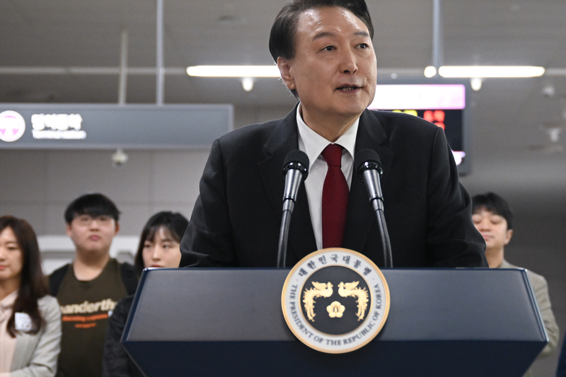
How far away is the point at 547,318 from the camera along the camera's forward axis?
13.1 feet

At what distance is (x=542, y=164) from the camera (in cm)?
1405

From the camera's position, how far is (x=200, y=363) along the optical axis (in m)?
1.20

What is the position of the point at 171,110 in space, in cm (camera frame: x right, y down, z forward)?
(-64, -45, 618)

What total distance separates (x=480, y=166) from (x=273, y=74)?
17.6 ft

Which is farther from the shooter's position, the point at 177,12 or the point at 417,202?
the point at 177,12

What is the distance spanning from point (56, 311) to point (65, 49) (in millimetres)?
5087

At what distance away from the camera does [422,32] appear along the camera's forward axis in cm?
842

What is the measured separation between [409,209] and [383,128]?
16 centimetres

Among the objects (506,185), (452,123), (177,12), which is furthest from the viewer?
(506,185)

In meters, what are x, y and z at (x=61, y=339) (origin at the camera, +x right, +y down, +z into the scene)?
(-0.90, 0.61, 4.38)

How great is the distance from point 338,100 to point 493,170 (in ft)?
43.4

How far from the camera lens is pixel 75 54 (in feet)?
30.1

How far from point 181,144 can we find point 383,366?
16.4ft

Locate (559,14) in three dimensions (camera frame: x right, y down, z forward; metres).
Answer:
(2.03, -1.28, 7.79)

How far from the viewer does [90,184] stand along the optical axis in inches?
440

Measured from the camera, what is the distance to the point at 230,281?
123 centimetres

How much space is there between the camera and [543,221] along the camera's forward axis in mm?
19310

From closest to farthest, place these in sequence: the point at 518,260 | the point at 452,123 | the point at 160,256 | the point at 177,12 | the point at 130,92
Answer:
the point at 160,256 < the point at 452,123 < the point at 177,12 < the point at 130,92 < the point at 518,260

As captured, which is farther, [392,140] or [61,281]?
[61,281]

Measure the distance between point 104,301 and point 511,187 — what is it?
12284mm

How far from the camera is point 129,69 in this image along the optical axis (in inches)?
379

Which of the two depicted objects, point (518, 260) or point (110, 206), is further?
point (518, 260)
